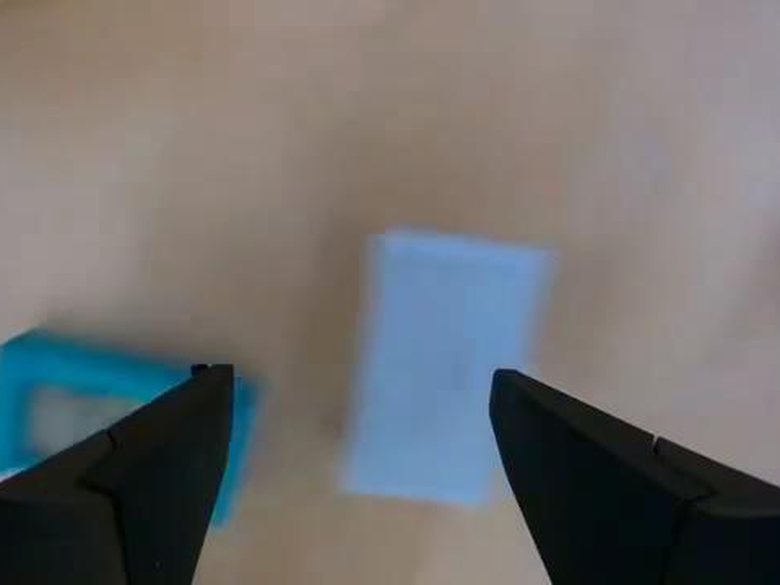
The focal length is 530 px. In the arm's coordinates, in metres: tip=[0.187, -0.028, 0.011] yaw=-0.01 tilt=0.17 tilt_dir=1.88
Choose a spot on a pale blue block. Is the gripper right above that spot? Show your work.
Pale blue block: at (446, 366)
Spot straight below the gripper: (357, 355)
Gap right in the picture ≈ 0.022 m
Gap up in the picture ≈ -0.003 m
Picture right, in the arm's axes = (cos(yaw), sin(yaw)) = (cos(-0.01), sin(-0.01)) = (1.000, -0.010)
Picture up, in the arm's axes = (-sin(yaw), cos(yaw)) = (0.010, 1.000)
Move = gap right × picture right + gap up × picture up = 0.022 × (1.000, -0.010) + (-0.003) × (0.010, 1.000) = (0.022, -0.003) m
Target = tip + move = (0.187, -0.028) + (0.022, -0.003) = (0.209, -0.031) m
Distance to move = √(0.022² + (-0.003)²) = 0.022 m
Lined up (within 0.02 m)? 0.022 ≥ 0.02, so no
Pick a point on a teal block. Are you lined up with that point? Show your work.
Teal block: at (56, 408)
Spot straight below the gripper: (357, 355)
Gap right in the picture ≈ -0.079 m
Gap up in the picture ≈ -0.015 m
Picture right, in the arm's axes = (cos(yaw), sin(yaw)) = (cos(-0.01), sin(-0.01)) = (1.000, -0.010)
Picture up, in the arm's axes = (-sin(yaw), cos(yaw)) = (0.010, 1.000)
Move = gap right × picture right + gap up × picture up = -0.079 × (1.000, -0.010) + (-0.015) × (0.010, 1.000) = (-0.079, -0.014) m
Target = tip + move = (0.187, -0.028) + (-0.079, -0.014) = (0.108, -0.042) m
Distance to move = √((-0.079)² + (-0.014)²) = 0.080 m
Lined up (within 0.02 m)? 0.080 ≥ 0.02, so no
